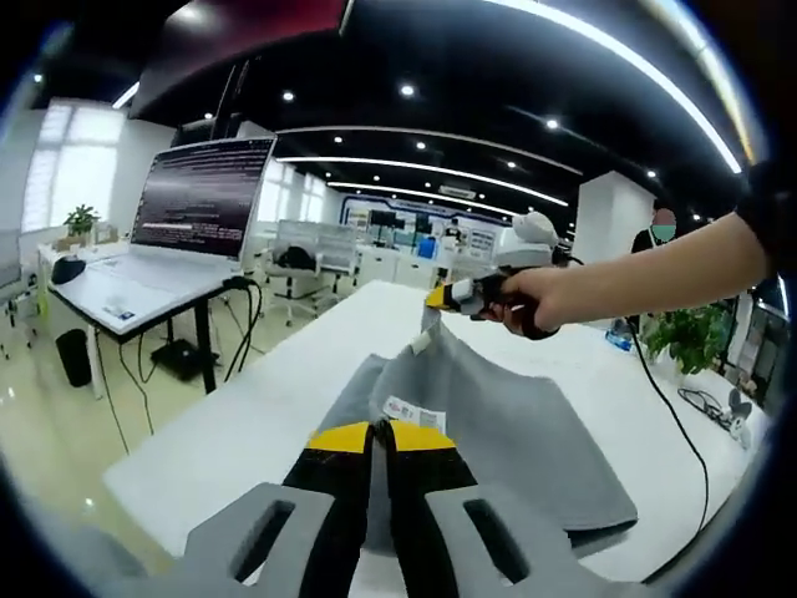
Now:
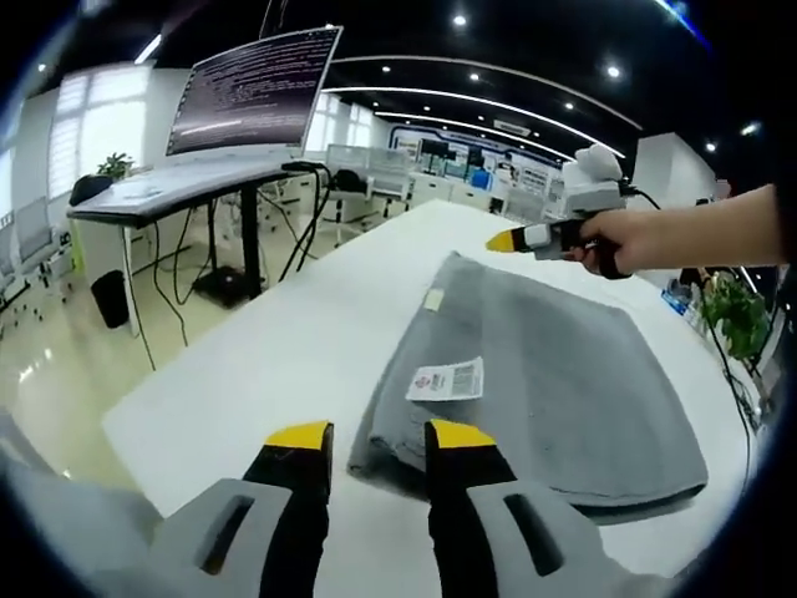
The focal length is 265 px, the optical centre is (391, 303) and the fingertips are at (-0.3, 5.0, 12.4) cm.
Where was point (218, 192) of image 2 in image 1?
[174, 310]
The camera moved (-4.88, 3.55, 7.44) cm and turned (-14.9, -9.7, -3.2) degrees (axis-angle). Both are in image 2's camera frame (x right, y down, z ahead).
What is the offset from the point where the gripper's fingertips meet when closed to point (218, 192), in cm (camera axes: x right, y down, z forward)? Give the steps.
Same point in image 1: (174, 310)
Lens distortion: too large to triangulate
Estimated depth: about 19.5 cm
Right of the camera: about -16.3 cm
Down from the camera: about -10.5 cm
Offset = (right, down, depth) - fingertips = (-16.3, -10.5, 19.5) - (-0.3, 5.0, 12.4) = (-16.0, -15.5, 7.1) cm
Would closing now pinch that exact spot? no
